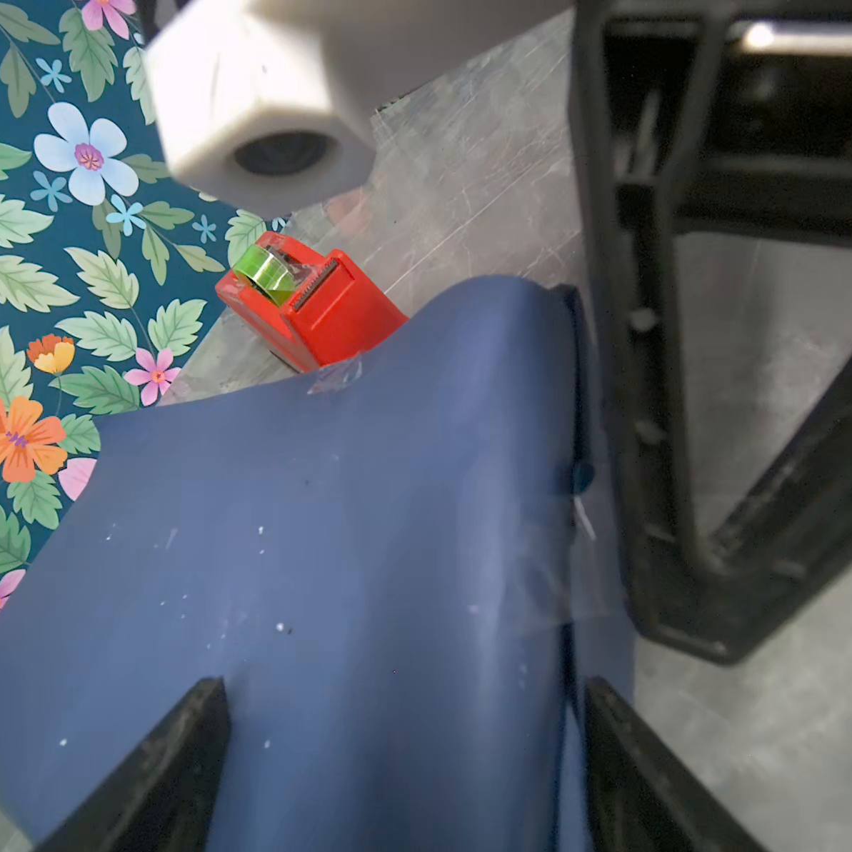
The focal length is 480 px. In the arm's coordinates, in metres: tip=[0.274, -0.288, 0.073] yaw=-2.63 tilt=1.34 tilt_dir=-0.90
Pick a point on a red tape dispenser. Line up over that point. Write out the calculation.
Red tape dispenser: at (312, 304)
Spot straight below the gripper: (402, 709)
Error right in the picture ≈ -0.048 m
Error up in the picture ≈ 0.185 m
Picture right, in the arm's axes = (cos(yaw), sin(yaw)) = (cos(-2.63), sin(-2.63)) = (-0.872, -0.490)
Picture up, in the arm's axes = (-sin(yaw), cos(yaw)) = (0.490, -0.872)
Move = error right · picture right + error up · picture up = -0.048 · (-0.872, -0.490) + 0.185 · (0.490, -0.872) = (0.133, -0.138) m
Goal = tip + move = (0.274, -0.288) + (0.133, -0.138) = (0.407, -0.426) m
Length of the move = √(0.133² + (-0.138)²) = 0.192 m
Lined up before the move (within 0.02 m)? 0.192 ≥ 0.02, so no
